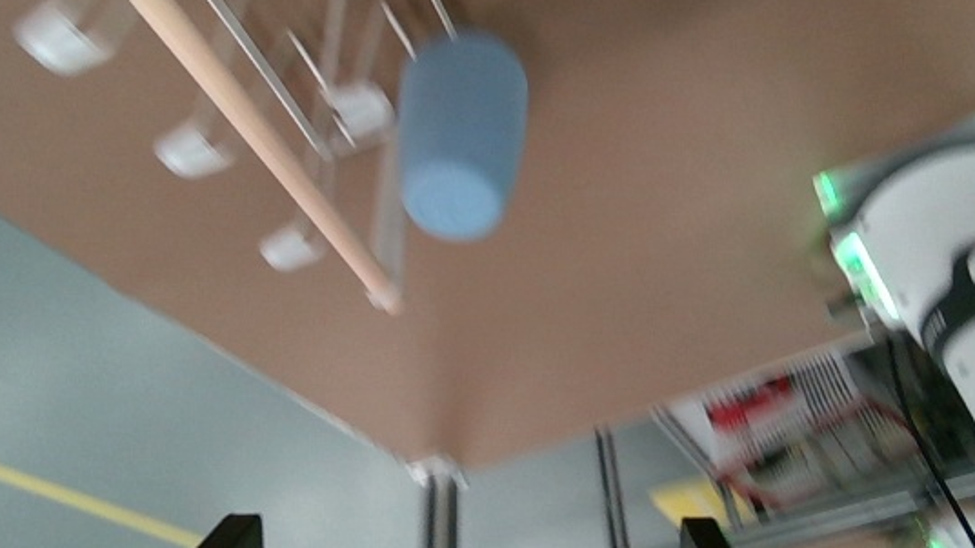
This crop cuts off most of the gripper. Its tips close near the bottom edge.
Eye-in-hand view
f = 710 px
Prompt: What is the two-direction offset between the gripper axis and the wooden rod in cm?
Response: 8.0 centimetres to the left, 11.1 centimetres up

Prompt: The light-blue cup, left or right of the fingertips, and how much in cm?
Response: 2.0 centimetres to the left

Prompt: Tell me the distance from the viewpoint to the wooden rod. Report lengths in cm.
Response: roughly 20.3 centimetres

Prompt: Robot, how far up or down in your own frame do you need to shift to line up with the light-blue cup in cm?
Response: 11.1 centimetres up

